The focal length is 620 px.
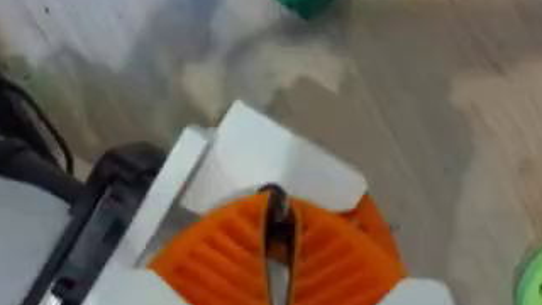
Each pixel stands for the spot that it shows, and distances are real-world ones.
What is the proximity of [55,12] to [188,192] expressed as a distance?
0.760 feet

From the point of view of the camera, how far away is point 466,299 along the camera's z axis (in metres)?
0.380

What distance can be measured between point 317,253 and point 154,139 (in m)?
0.257

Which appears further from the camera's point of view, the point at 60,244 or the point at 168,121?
the point at 168,121

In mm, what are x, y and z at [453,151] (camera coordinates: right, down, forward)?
(106, 0, 364)

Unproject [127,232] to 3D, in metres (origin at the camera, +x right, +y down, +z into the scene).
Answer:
(-0.045, 0.026, 0.194)

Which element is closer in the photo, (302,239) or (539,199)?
(302,239)

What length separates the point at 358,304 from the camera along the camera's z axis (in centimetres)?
12.8

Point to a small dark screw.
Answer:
[275,224]

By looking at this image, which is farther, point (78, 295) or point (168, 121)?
point (168, 121)

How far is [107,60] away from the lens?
38.2cm

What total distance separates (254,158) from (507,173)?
0.216 metres

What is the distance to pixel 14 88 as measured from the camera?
385 mm

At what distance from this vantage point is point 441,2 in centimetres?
35.0

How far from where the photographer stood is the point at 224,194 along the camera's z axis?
20.1cm

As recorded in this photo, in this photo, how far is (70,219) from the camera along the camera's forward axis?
0.645ft

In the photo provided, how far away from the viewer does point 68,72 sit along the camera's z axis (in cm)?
38.7
